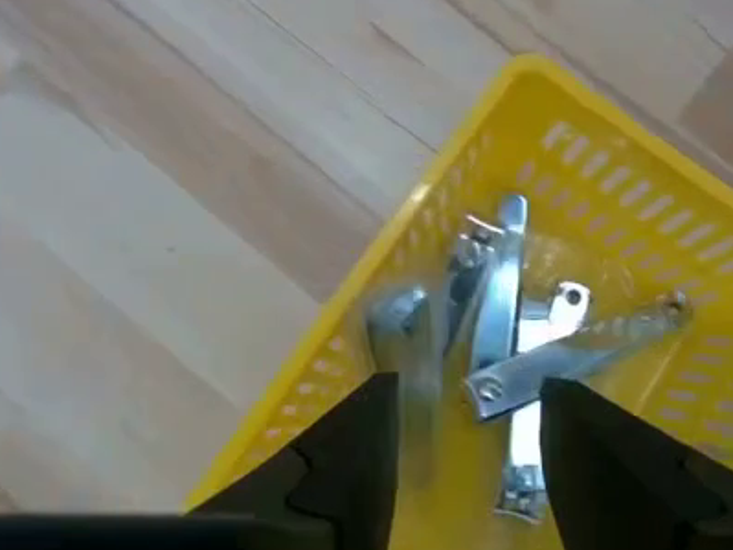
Operator: How far into the scene is the spot at (643,137), counting from the camera? Give it in cm.
Robot: About 14.7 cm.
Operator: Estimate the distance between the camera and the spot at (482,26). Give it in cm.
Robot: About 21.4 cm.
Operator: how far away is the spot at (54,344) from the spot at (281,100)
Give it in cm.
Robot: About 11.1 cm.
Operator: Work out how far the spot at (54,344) is from the camera's viewpoint. Give it in cm.
Robot: About 20.1 cm.
Operator: Could you tell me how far apart the spot at (208,203) and the spot at (482,26) really are? Give it in cm.
Robot: About 11.5 cm.
Operator: How far away does the spot at (281,100) sit from the point where this was shot? Give it in cm.
Robot: About 21.1 cm.
Operator: What's the camera depth reading for the spot at (197,433)? Give it in cm.
Robot: About 19.7 cm.
Operator: Along the viewing direction, how far away is the spot at (305,170)? Give it in cm.
Robot: About 20.8 cm.
